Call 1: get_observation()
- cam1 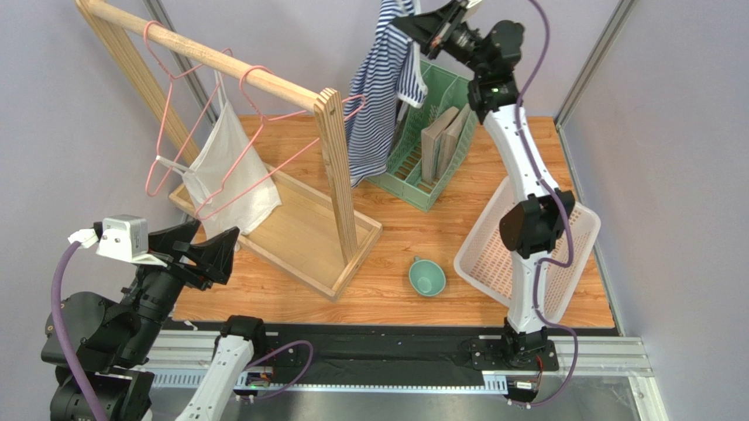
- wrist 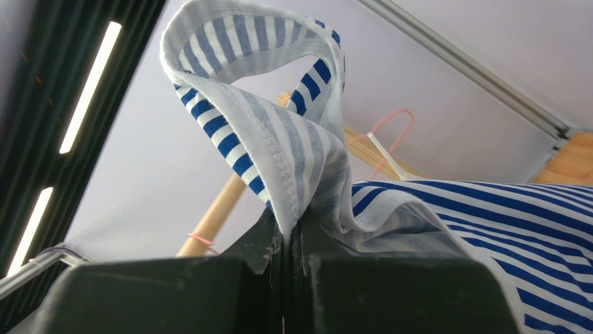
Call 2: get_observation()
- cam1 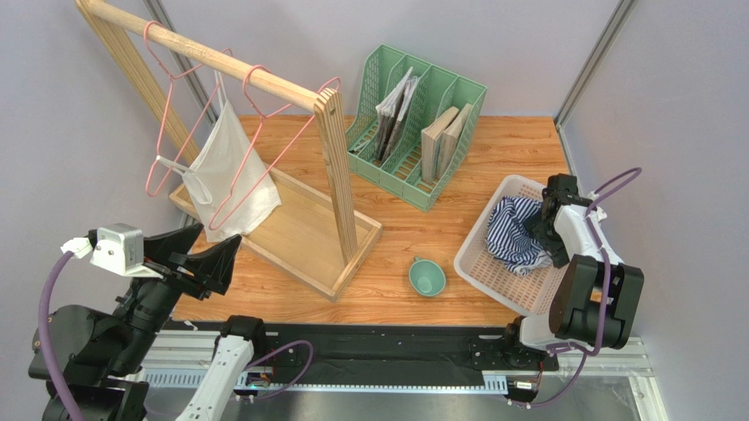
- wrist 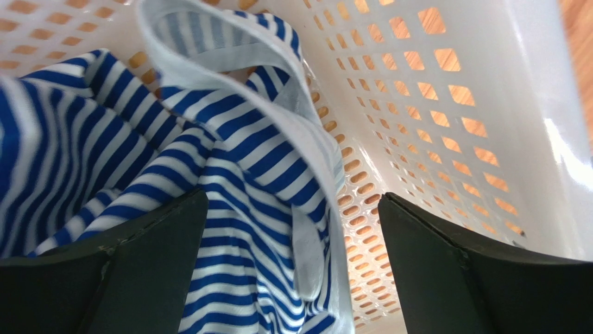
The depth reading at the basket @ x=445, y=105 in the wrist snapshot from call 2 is 9.1 centimeters.
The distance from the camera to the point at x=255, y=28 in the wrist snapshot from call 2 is 11.5 centimeters.
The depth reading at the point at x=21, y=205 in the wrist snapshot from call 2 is 11.3 centimeters.
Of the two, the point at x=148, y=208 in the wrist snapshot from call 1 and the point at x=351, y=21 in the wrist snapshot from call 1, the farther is the point at x=148, y=208 in the wrist snapshot from call 1.
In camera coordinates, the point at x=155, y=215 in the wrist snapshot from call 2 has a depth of 10.5 centimeters.
